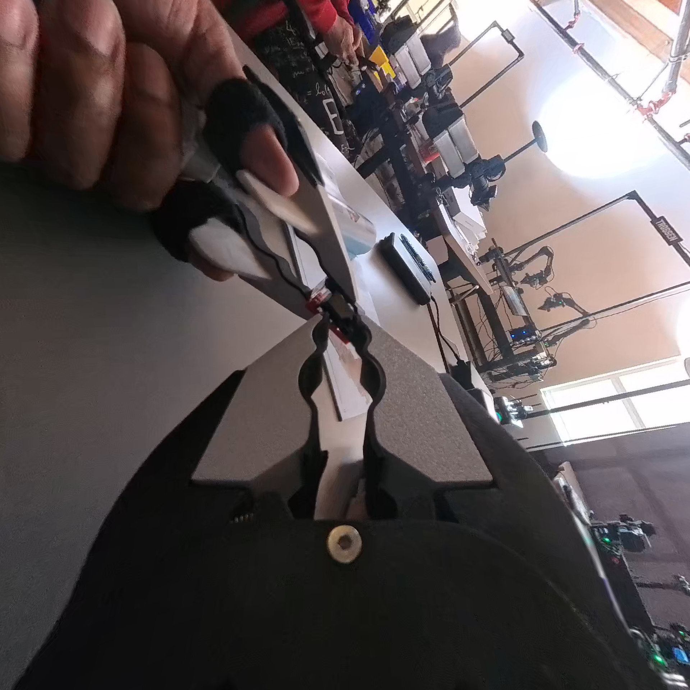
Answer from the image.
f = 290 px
Give me the range from the camera to the point at [134, 325]. [inches]
6 inches

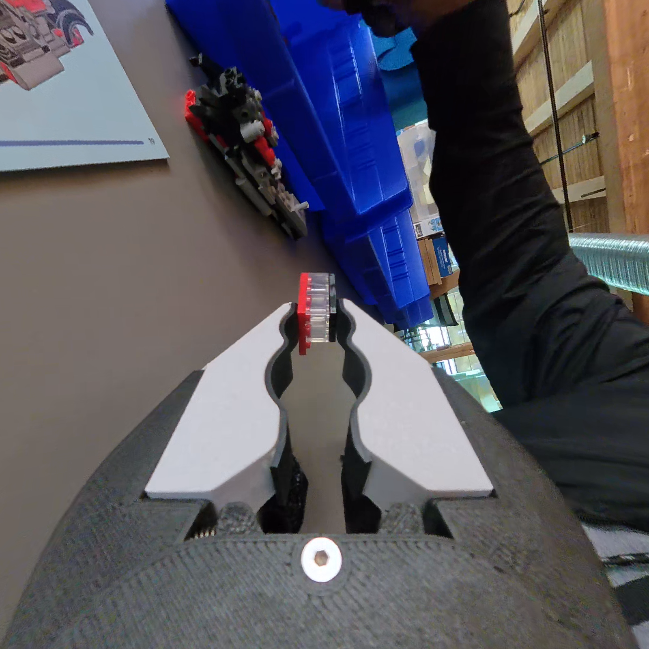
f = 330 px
Give me the range from the camera to the point at [8, 357]. [inches]
3 inches

